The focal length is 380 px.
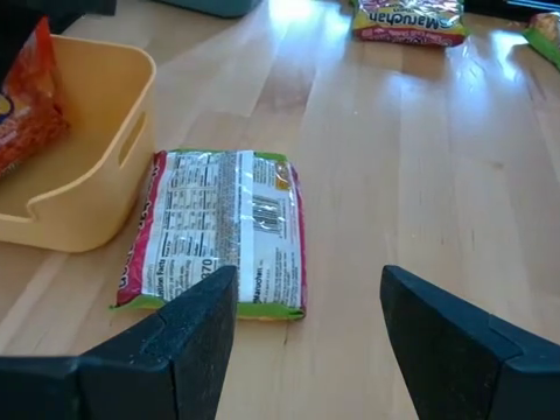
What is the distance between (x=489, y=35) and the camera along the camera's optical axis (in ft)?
1.644

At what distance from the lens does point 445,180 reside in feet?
1.081

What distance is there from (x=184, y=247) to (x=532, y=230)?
0.889ft

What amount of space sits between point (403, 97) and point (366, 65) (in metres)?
0.062

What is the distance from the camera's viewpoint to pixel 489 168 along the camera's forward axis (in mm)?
343

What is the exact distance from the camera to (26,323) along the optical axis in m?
0.224

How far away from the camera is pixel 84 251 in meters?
0.252

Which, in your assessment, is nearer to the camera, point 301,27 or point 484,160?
point 484,160

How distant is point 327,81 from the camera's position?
405 millimetres

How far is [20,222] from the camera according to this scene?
0.217 metres

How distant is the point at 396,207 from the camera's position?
307 millimetres

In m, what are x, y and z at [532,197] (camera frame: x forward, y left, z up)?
(0.326, -0.217, 0.010)

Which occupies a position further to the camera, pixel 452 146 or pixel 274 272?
pixel 452 146

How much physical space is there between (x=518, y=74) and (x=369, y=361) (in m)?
0.403

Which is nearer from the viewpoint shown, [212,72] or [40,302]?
[40,302]

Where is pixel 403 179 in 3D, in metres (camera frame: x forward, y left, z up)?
(0.326, -0.105, 0.026)

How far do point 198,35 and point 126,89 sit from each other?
7.55 inches

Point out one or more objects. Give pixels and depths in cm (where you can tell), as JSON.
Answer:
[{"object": "green-edged packet", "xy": [217, 228], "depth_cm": 23.9}, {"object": "bin", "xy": [84, 175]}]
